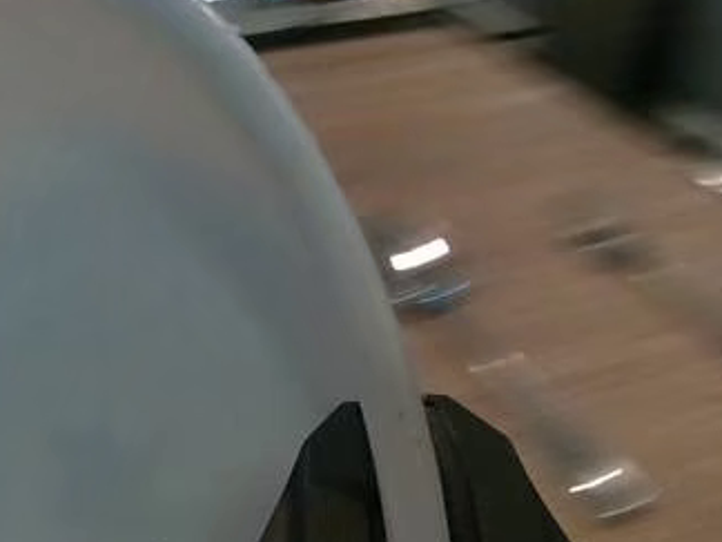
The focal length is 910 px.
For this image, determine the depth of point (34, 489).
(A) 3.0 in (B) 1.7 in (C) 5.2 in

C

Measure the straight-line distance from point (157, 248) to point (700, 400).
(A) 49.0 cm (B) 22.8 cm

B

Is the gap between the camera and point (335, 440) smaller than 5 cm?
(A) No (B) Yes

A

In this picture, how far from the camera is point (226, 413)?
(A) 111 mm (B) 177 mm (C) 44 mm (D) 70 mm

A

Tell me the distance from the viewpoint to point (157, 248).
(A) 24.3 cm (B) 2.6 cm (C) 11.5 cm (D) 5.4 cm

C

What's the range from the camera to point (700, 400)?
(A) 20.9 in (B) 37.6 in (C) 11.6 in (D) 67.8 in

C

